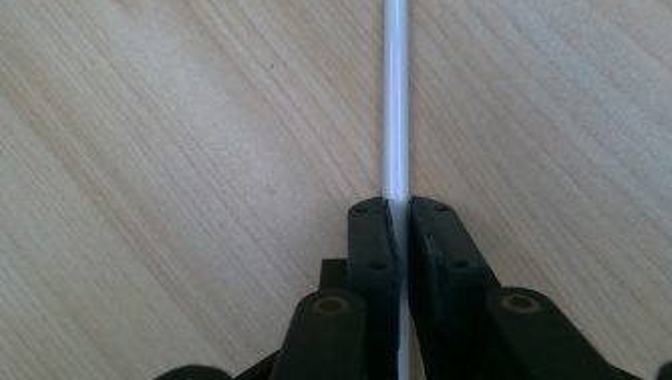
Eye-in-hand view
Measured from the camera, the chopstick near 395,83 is 10.5 cm away.
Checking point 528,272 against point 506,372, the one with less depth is point 506,372.
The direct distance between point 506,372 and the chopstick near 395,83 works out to 6.9 cm.
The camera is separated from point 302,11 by 11.0 cm.
